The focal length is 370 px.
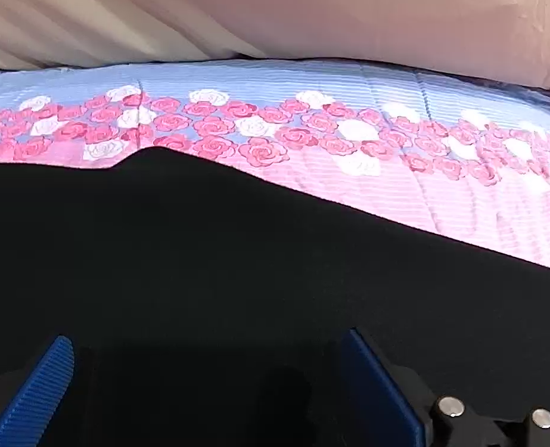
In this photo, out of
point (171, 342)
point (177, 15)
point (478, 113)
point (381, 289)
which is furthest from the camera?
point (478, 113)

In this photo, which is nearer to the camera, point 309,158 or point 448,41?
point 309,158

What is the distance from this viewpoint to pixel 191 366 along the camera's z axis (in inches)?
4.95

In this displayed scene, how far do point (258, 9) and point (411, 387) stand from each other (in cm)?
35.5

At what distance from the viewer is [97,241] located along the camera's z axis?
0.513ft

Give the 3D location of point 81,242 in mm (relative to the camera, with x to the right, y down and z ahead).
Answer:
(-91, 9, 155)

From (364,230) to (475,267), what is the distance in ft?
0.224

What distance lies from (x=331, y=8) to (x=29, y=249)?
0.332 m

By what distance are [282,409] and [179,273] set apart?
71mm

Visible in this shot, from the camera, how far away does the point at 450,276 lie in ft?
0.563

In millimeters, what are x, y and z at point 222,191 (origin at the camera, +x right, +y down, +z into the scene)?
(-27, -16, 185)

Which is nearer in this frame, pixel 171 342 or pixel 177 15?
pixel 171 342

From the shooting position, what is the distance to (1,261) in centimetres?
14.0

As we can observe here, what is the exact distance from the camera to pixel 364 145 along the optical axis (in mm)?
293

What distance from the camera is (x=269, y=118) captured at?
1.024 ft

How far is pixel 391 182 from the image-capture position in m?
0.256

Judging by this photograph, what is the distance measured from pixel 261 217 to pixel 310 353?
7.1cm

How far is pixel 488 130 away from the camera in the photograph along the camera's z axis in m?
0.351

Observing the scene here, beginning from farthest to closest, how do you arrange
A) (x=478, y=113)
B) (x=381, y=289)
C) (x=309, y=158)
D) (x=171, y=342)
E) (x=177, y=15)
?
1. (x=478, y=113)
2. (x=177, y=15)
3. (x=309, y=158)
4. (x=381, y=289)
5. (x=171, y=342)

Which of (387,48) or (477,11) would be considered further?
(387,48)

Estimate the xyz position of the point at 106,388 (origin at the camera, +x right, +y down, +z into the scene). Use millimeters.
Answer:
(-59, 61, 113)

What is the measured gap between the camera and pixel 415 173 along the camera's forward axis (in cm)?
27.0

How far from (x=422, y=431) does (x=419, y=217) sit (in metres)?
0.181
